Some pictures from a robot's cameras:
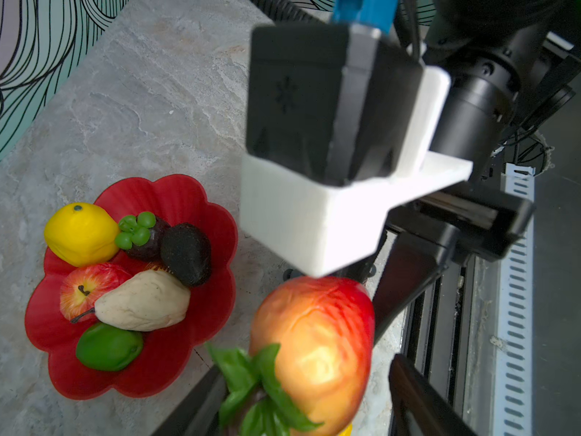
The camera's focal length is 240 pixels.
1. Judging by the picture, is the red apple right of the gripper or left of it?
left
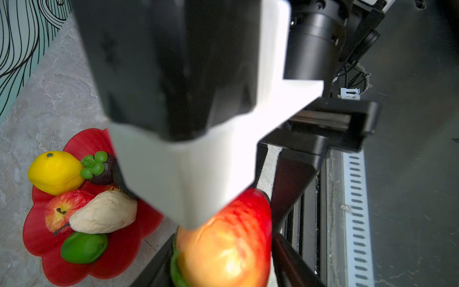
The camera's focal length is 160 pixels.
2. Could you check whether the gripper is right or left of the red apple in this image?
right
